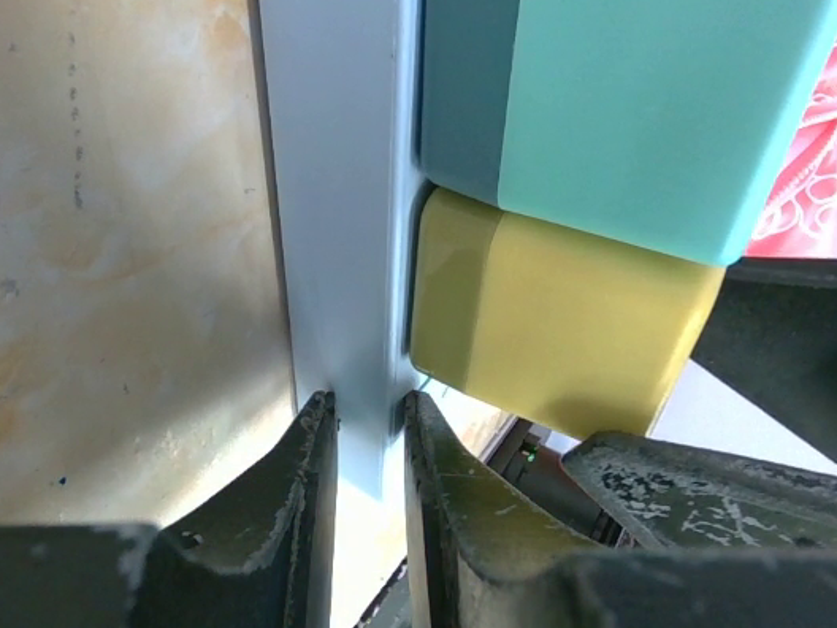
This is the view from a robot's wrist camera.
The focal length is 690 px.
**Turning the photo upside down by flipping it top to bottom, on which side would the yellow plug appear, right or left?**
right

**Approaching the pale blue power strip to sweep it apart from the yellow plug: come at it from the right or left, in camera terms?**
right

